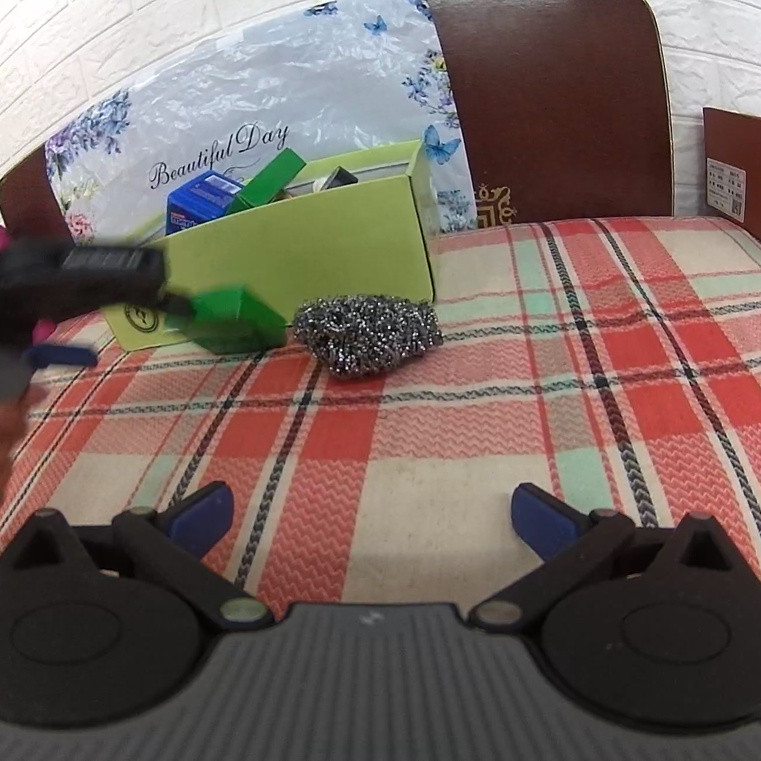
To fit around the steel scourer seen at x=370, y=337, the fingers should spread 4.3 cm.
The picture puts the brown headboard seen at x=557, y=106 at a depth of 30.6 cm.
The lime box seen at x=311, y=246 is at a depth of 26.0 cm.
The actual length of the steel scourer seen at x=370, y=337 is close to 7.5 cm.
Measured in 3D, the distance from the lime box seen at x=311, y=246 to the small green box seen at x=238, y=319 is 6.6 cm.
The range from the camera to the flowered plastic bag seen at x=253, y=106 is 34.6 cm.
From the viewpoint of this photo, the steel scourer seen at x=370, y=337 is 22.0 cm away.
